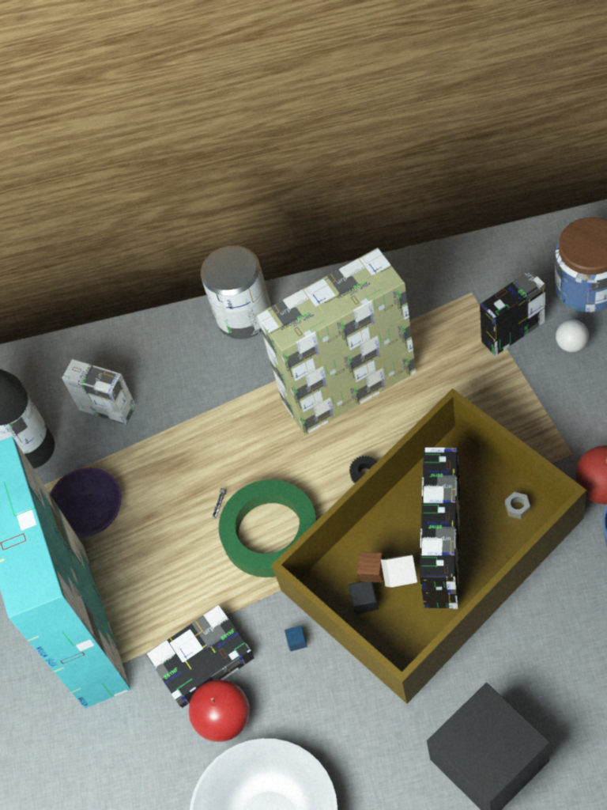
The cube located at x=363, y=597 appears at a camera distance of 1.6 metres.
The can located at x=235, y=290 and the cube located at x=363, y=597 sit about 0.4 metres from each other.
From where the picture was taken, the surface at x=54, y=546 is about 1.5 metres away.
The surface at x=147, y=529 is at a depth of 1.8 metres.
